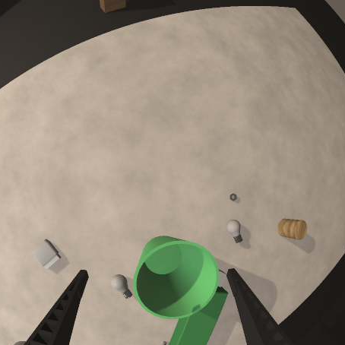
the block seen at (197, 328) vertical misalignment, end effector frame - Down 0.183 metres
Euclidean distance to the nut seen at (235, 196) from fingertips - 0.211 metres
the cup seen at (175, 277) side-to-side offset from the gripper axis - Right 0.025 metres
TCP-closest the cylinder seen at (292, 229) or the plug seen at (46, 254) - The plug
